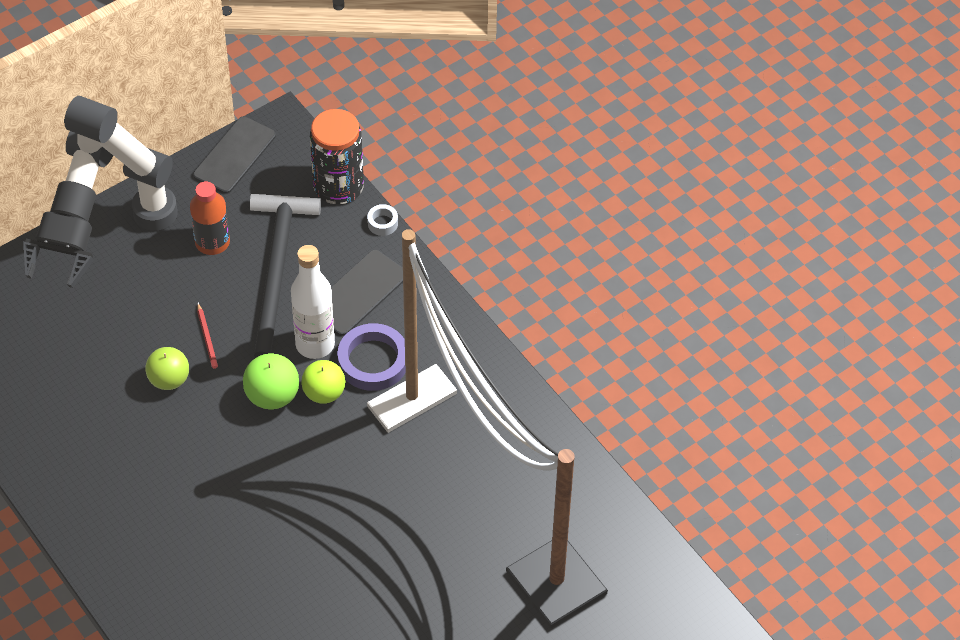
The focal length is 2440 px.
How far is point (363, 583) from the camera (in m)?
3.492
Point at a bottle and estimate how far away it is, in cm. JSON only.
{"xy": [209, 220], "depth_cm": 374.6}
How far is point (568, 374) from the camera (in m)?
4.478
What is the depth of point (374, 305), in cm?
375.8
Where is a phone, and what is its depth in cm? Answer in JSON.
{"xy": [363, 289], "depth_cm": 377.5}
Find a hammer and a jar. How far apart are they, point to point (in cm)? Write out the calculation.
Hammer: pixel (277, 257), depth ≈ 378.6 cm
Jar: pixel (336, 156), depth ≈ 377.1 cm
Offset in the image plane ≈ 18.1 cm
Depth offset = 378.6 - 377.1 = 1.5 cm
Straight-line distance = √(offset in the image plane² + depth offset²) = √(18.1² + 1.5²) = 18.2 cm
